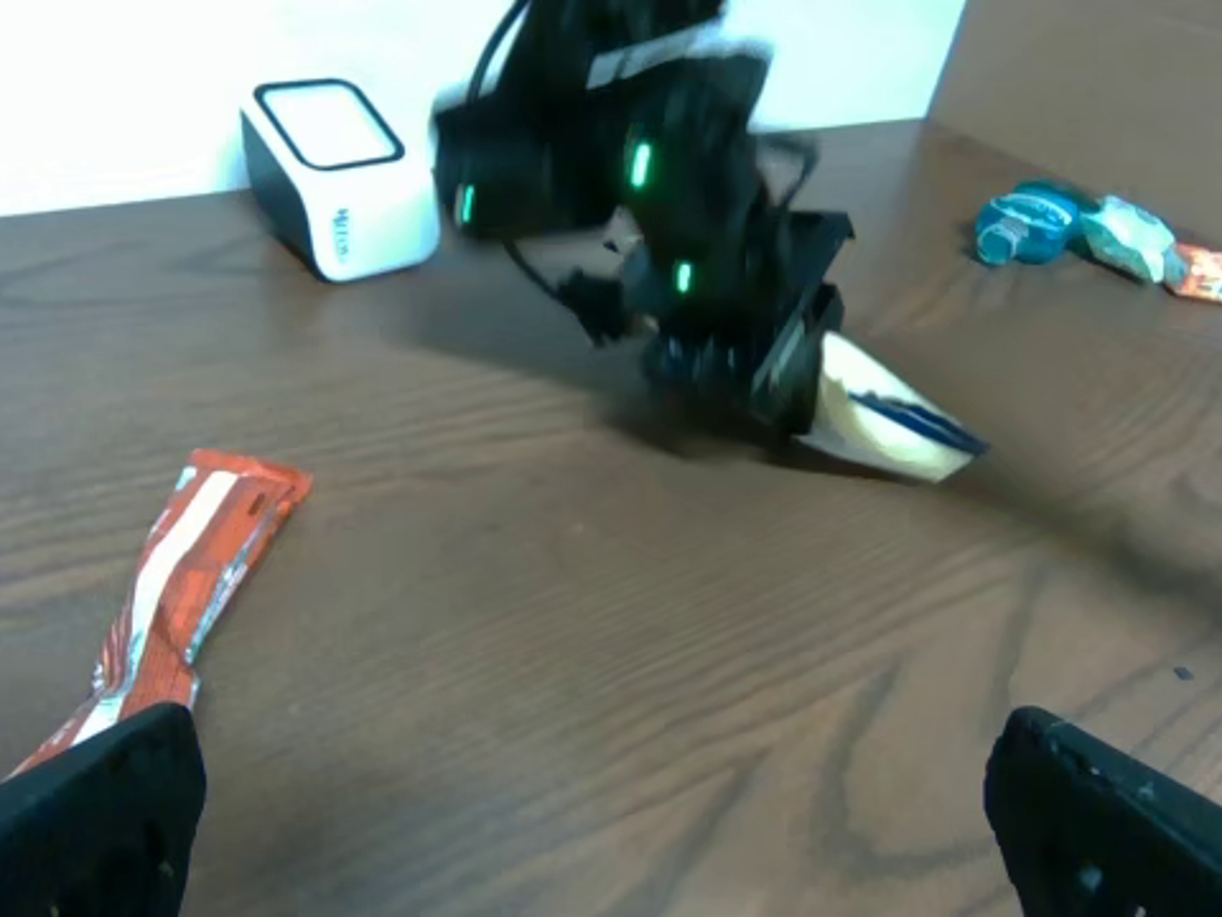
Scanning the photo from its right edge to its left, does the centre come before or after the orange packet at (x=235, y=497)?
Before.

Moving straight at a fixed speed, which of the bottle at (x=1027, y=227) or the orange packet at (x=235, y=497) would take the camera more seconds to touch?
The bottle.

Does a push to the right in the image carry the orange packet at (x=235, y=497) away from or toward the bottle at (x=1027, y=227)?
Toward.

